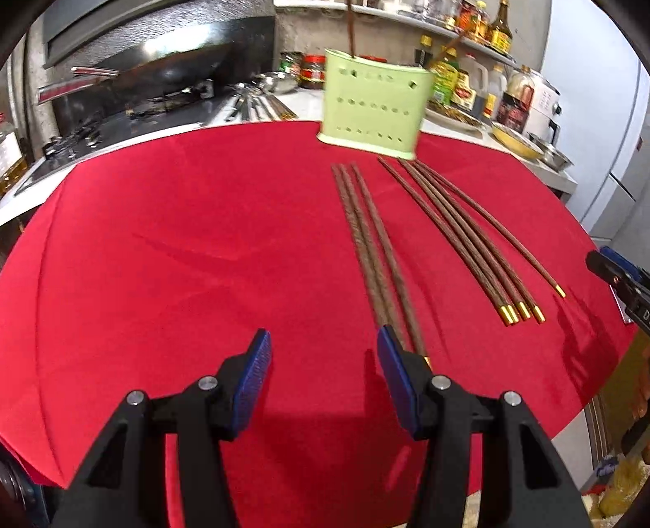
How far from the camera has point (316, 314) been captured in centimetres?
15.8

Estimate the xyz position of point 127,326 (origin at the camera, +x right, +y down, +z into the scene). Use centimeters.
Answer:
(-13.7, 4.2, 13.4)

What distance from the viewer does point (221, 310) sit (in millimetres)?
152

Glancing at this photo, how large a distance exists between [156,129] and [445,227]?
0.525 m

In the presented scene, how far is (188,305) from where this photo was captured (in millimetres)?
152

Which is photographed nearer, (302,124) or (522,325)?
(522,325)

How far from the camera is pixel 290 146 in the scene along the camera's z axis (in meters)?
0.315

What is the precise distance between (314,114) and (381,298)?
1.407 ft

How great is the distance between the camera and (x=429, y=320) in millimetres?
160

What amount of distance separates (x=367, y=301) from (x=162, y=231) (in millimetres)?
185

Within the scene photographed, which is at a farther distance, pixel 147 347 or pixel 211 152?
pixel 211 152

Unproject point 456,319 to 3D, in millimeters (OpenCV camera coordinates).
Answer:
(93, 39, 162)

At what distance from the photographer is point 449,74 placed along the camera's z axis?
606 millimetres

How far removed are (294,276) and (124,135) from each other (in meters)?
0.540

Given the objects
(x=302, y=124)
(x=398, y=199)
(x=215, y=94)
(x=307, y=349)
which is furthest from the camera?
(x=215, y=94)

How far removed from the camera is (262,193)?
0.780 ft

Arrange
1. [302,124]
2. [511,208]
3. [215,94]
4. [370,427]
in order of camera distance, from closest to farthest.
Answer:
1. [370,427]
2. [511,208]
3. [302,124]
4. [215,94]

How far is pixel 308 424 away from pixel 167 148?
405 mm

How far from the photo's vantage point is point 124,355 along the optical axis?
0.395 feet

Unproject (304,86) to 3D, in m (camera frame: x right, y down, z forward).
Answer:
(-0.060, -0.540, 0.639)

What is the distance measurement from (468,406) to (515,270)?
0.206 m

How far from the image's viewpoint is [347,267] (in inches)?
7.28
